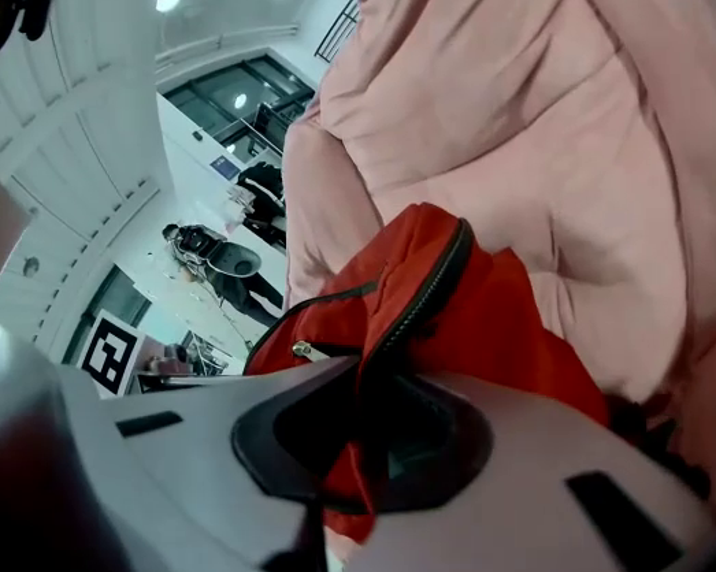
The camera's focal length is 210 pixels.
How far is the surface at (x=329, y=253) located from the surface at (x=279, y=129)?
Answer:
That's roughly 4.24 m.
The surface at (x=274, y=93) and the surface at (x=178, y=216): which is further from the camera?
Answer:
The surface at (x=274, y=93) is further away.
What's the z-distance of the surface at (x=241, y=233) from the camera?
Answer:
2.41 m or so.
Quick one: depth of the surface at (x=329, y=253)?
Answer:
Its depth is about 0.33 m.
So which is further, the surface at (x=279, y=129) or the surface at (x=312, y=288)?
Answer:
The surface at (x=279, y=129), by depth.
